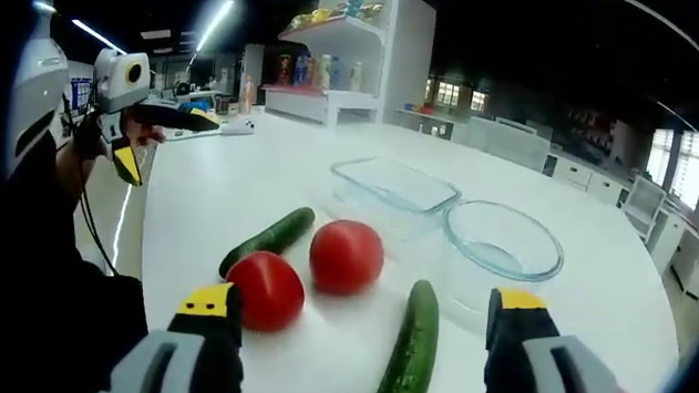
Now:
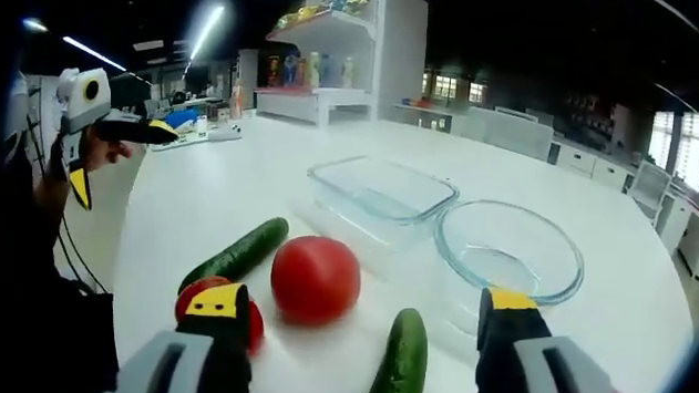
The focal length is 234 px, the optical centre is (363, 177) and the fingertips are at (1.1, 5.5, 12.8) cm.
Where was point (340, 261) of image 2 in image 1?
[369, 241]
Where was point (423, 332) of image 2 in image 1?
[435, 302]
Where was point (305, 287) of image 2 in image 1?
[340, 261]
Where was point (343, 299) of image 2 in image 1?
[370, 273]
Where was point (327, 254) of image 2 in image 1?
[358, 234]
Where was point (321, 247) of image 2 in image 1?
[354, 228]
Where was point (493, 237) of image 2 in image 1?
[489, 233]
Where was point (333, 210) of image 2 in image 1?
[351, 203]
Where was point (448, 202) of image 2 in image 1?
[451, 200]
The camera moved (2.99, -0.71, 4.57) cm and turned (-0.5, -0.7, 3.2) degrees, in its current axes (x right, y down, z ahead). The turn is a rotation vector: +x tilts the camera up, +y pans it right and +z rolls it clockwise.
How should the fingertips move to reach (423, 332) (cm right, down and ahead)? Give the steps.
In image 1: (435, 302)
Lens distortion: too large to triangulate
Depth ≈ 13.3 cm
Right of the camera ≈ 4.2 cm
Down from the camera ≈ 10.9 cm
From the fingertips = (right, down, depth) - fingertips = (4.2, 10.9, 13.3) - (1.1, 5.5, 12.8) = (3.1, 5.4, 0.5) cm
Between the fingers? no
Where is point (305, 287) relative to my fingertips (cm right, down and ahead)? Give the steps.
In image 1: (340, 261)
Lens distortion: too large to triangulate
Depth ≈ 14.4 cm
Right of the camera ≈ -4.0 cm
Down from the camera ≈ 7.5 cm
From the fingertips = (right, down, depth) - fingertips = (-4.0, 7.5, 14.4) - (1.1, 5.5, 12.8) = (-5.1, 2.0, 1.6) cm
Between the fingers? no
